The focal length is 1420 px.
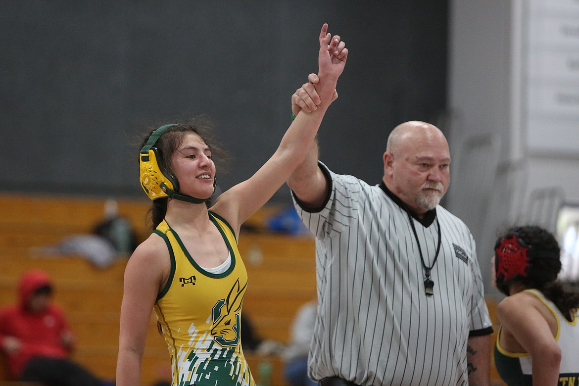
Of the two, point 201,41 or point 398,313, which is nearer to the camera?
point 398,313

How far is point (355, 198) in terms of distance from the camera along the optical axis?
6.13 metres

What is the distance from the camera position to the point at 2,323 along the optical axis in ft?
45.0

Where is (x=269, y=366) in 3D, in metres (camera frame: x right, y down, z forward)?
(-0.20, 1.73, 14.17)

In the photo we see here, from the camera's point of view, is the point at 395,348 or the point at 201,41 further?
the point at 201,41

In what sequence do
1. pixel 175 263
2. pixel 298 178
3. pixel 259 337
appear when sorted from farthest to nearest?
pixel 259 337 > pixel 298 178 > pixel 175 263

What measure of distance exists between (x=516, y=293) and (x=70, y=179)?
47.3 ft

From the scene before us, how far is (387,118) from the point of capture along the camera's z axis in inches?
861

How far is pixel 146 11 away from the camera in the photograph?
67.6ft

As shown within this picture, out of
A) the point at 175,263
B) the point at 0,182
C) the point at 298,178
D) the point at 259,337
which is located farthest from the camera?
the point at 0,182

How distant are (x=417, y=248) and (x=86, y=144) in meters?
14.5

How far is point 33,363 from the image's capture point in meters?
12.9

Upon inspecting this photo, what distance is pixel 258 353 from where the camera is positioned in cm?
1447

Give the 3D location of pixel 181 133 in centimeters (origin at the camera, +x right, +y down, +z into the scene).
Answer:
(-38, -21, 503)

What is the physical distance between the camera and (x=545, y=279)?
6242 millimetres

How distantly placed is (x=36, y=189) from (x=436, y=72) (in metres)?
6.72

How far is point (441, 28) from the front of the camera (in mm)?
22656

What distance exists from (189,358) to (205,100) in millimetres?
16486

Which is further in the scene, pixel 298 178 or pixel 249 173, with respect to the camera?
pixel 249 173

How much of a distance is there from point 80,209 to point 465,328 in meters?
13.2

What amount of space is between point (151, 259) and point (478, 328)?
240 cm

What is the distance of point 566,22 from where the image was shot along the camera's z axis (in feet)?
60.8

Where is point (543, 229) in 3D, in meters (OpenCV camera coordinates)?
(1.14, 0.16, 6.38)
